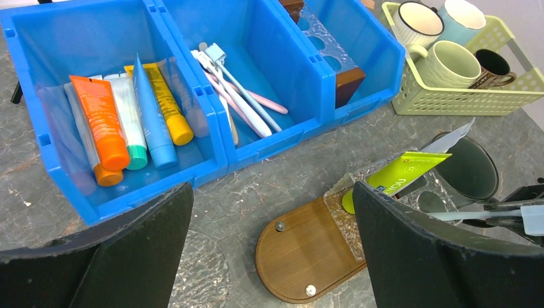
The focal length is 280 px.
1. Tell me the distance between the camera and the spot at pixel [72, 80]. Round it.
34 cm
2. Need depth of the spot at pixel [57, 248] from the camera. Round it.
7 cm
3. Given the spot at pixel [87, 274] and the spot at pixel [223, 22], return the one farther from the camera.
the spot at pixel [223, 22]
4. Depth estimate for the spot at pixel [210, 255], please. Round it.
33 cm
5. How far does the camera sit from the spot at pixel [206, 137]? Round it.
31 cm
